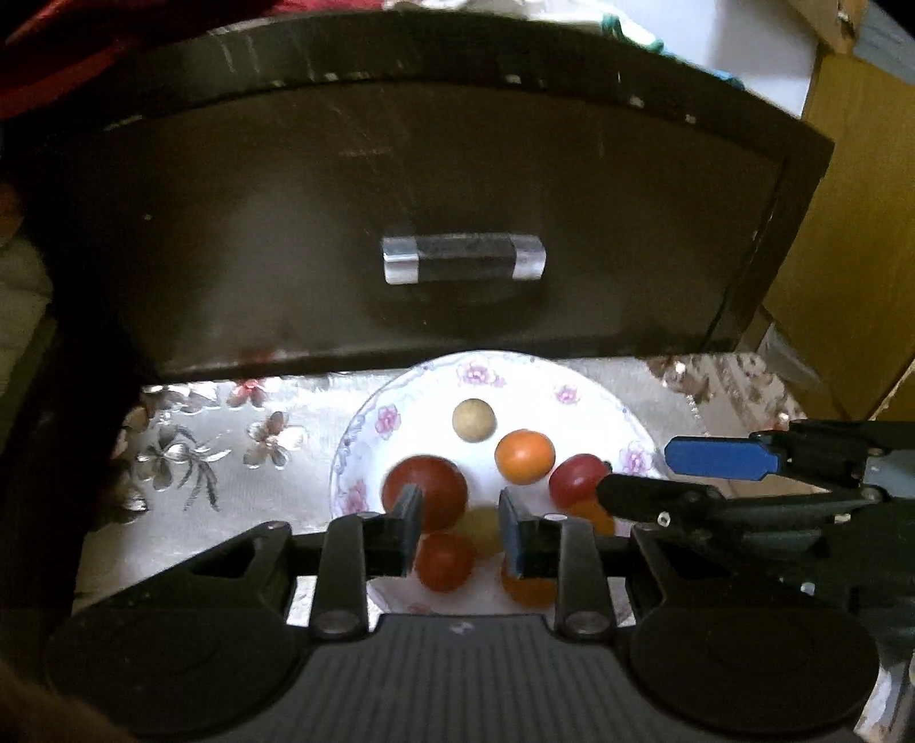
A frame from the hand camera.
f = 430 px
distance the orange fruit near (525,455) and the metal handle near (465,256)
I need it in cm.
10.9
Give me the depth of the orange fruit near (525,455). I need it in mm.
222
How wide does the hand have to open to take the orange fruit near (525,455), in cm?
3.2
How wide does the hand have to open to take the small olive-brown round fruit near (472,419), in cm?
2.5
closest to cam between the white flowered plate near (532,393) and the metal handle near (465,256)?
metal handle
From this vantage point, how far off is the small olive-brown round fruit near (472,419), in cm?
24.2
